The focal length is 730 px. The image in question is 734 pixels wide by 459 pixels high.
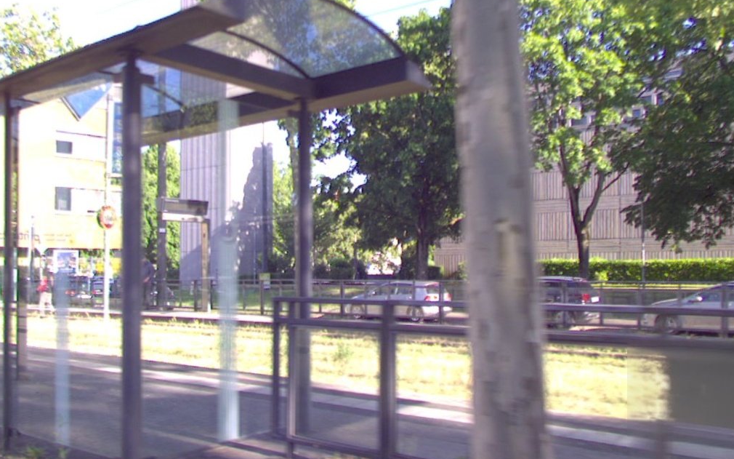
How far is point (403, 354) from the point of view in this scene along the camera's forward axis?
39.2 feet

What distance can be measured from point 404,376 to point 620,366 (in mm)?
3153

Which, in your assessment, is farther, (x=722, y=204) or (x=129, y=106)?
(x=722, y=204)

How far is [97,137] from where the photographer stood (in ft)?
22.0

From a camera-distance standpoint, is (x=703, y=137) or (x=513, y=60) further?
(x=703, y=137)

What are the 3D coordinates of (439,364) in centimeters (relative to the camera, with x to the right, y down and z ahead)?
(104, 191, 1061)

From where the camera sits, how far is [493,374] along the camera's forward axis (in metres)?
9.51

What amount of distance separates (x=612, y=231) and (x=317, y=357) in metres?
42.3

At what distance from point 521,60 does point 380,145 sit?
2944 cm

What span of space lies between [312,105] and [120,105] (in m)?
1.54

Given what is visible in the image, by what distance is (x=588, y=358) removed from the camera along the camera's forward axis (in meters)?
11.3

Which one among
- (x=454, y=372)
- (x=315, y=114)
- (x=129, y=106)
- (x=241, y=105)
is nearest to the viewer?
(x=129, y=106)

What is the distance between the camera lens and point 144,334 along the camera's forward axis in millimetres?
16317

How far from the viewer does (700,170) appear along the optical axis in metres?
32.1

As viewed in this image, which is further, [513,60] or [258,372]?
[258,372]

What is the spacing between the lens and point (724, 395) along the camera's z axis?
25.9ft

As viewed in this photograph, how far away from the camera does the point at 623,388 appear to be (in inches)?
328

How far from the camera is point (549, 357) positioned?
11.7 meters

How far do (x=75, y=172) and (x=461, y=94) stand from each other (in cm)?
257

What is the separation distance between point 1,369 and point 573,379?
6733 millimetres

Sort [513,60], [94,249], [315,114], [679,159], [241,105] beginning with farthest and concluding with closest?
[94,249]
[679,159]
[315,114]
[241,105]
[513,60]

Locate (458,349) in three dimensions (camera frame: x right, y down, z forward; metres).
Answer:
(1.58, 2.02, 12.63)

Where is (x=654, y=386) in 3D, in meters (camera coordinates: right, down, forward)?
(3.27, 1.75, 8.44)
